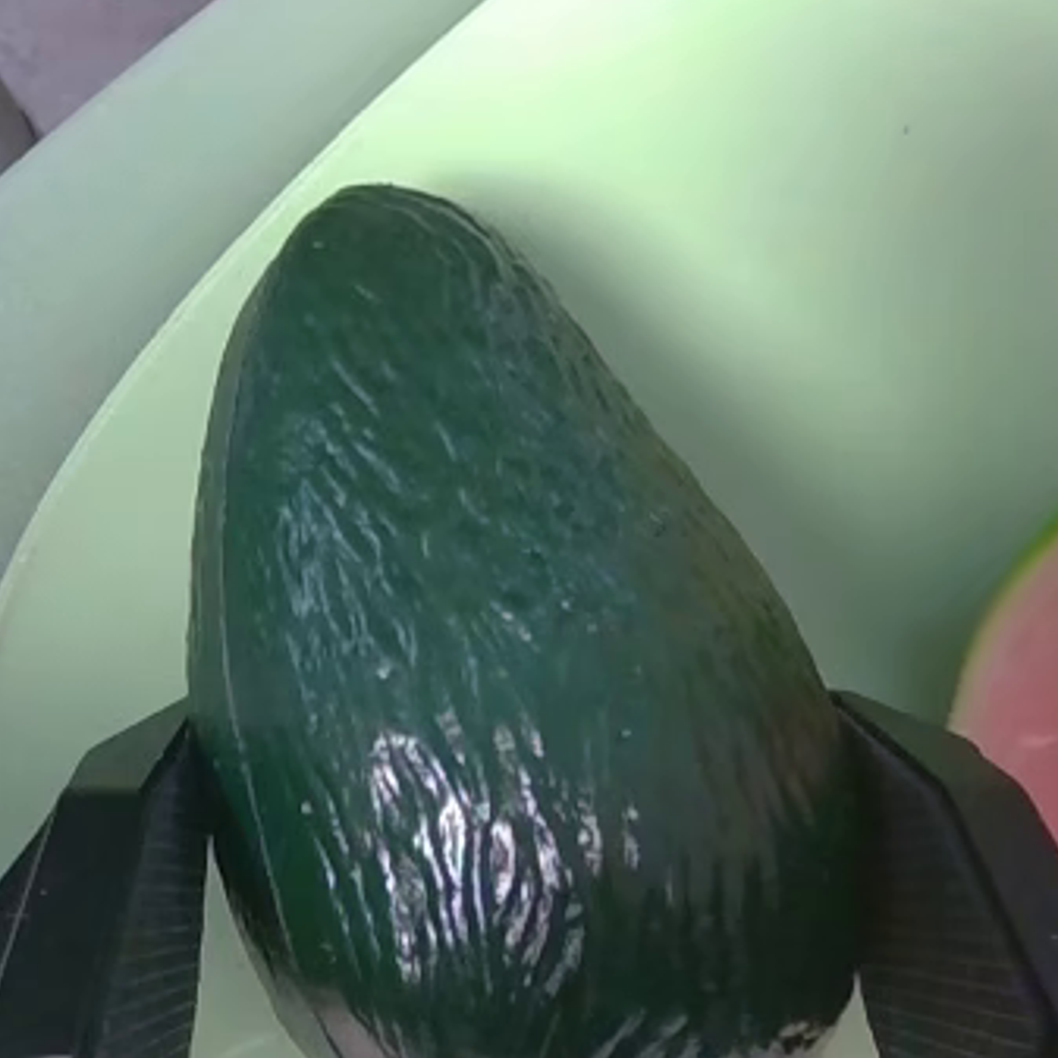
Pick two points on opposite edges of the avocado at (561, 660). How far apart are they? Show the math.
True span ≈ 5.9 cm
Edges: (216, 834), (755, 564)
Span in pixels = √((755 - 216)² + (834 - 564)²) = 603 px
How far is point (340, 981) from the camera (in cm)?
11.1
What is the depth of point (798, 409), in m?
0.15
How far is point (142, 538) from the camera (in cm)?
14.1
